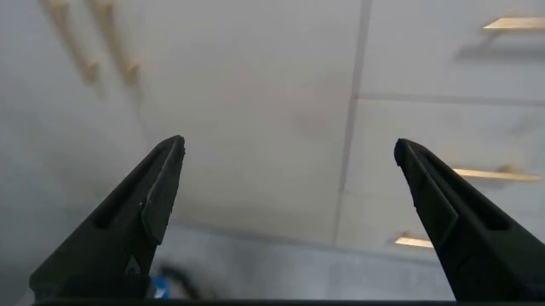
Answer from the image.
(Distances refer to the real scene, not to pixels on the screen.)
Query: I'm wondering how far the spot at (527, 189) is from the spot at (347, 101).
Result: about 34.5cm
Query: Kindly provide the distance between the spot at (241, 221) and the spot at (299, 209).
Result: about 17.8cm
Query: How far is the spot at (535, 78) from where the picture was taken?
Result: about 33.9cm
Query: what is distance between the spot at (535, 78) and the spot at (341, 252)
Result: about 60.8cm
Query: camera to the spot at (241, 221) distance pls
Result: about 71.9cm
Query: By what amount is the spot at (341, 252) deeper than the spot at (527, 189)?
Result: about 34.1cm
Query: distance camera the spot at (205, 62)
Result: about 41.2cm
